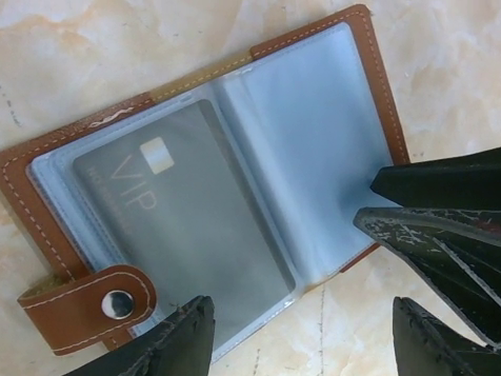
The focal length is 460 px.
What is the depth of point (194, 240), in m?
0.170
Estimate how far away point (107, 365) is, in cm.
8.9
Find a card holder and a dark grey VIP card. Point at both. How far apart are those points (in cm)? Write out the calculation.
Card holder: pixel (197, 189), depth ≈ 16.9 cm
Dark grey VIP card: pixel (162, 180), depth ≈ 16.1 cm
Gap across the image ≈ 1.1 cm
Depth gap = 16.9 - 16.1 = 0.8 cm
Distance = √(gap across the image² + depth gap²) = √(1.1² + 0.8²) = 1.4 cm
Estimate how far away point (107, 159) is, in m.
0.151
